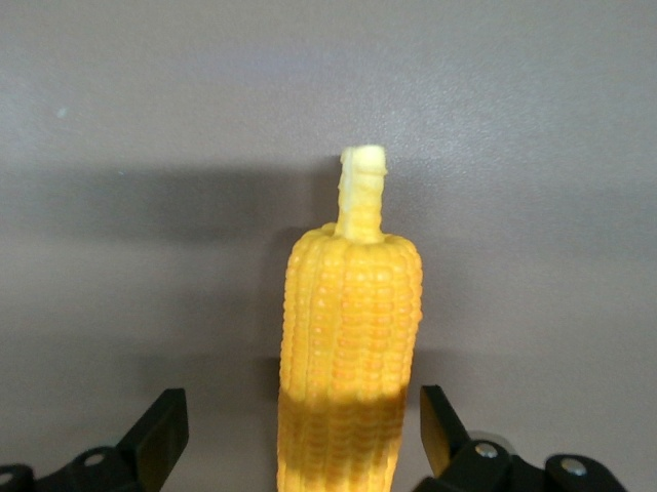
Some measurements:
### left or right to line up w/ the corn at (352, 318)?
Right.

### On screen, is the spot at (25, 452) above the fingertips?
No.

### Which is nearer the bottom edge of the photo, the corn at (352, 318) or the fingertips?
The fingertips.

